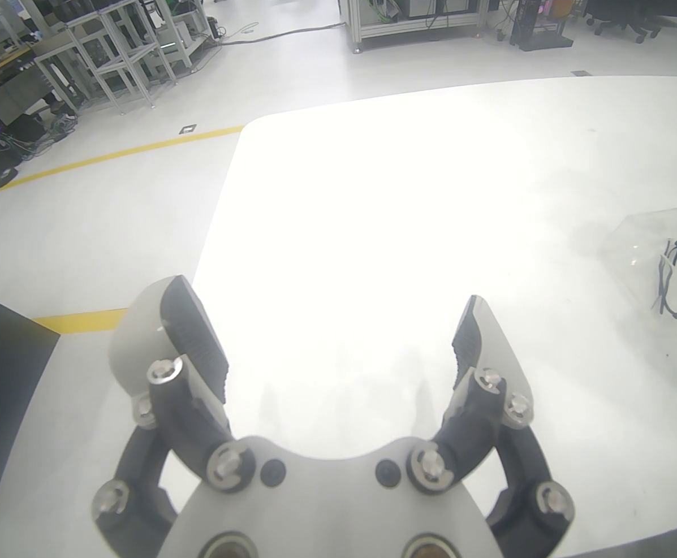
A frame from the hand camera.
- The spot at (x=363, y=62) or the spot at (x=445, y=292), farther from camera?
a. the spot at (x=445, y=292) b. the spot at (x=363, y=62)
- b.
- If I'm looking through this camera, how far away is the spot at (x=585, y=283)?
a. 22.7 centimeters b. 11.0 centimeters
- a.
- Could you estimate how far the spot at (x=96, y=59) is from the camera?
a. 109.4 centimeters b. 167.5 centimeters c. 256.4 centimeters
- c.
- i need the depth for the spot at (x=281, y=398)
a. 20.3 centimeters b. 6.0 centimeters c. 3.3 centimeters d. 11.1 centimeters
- a.
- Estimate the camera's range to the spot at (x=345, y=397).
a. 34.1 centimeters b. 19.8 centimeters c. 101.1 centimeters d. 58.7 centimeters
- b.
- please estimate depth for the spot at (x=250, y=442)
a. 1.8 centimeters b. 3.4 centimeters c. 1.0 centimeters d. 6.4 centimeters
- d.
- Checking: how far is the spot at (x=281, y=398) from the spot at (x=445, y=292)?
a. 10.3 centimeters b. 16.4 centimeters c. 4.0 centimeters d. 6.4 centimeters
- b.
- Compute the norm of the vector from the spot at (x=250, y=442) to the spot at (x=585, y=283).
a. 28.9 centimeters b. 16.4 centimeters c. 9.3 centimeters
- a.
